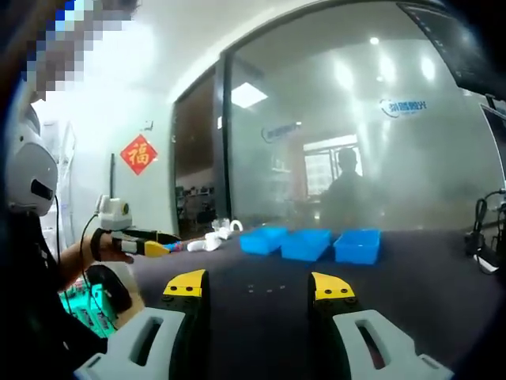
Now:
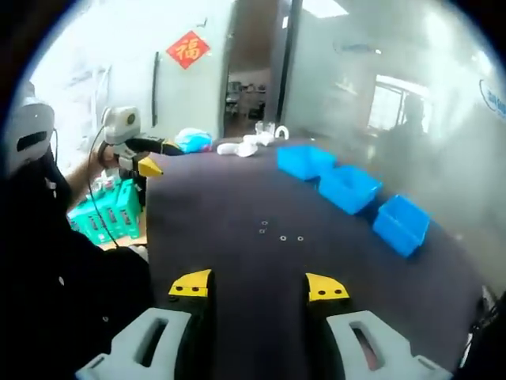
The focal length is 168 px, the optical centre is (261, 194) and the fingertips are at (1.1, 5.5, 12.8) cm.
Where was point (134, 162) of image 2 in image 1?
[140, 244]
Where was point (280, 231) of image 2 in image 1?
[265, 287]
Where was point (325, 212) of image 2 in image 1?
[294, 266]
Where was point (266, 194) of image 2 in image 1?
[242, 269]
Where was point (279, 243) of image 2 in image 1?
[267, 294]
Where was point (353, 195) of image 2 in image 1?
[311, 246]
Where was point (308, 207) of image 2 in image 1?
[279, 268]
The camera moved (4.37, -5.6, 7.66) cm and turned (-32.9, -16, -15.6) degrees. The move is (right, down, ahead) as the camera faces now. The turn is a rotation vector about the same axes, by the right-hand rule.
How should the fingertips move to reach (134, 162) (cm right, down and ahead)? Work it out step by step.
Same point in image 1: (140, 244)
Lens distortion: too large to triangulate
Depth by eye: about 21.9 cm
Right of the camera: about -21.4 cm
Down from the camera: about -5.4 cm
Offset = (right, down, depth) - fingertips = (-21.4, -5.4, 21.9) - (1.1, 5.5, 12.8) = (-22.5, -10.9, 9.1) cm
Between the fingers? no
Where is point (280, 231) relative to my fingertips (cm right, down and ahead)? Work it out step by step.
Same point in image 1: (265, 287)
Lens distortion: too large to triangulate
Depth by eye: about 27.0 cm
Right of the camera: about 3.1 cm
Down from the camera: about 6.1 cm
Offset = (right, down, depth) - fingertips = (3.1, 6.1, 27.0) - (1.1, 5.5, 12.8) = (2.0, 0.6, 14.2) cm
Between the fingers? no
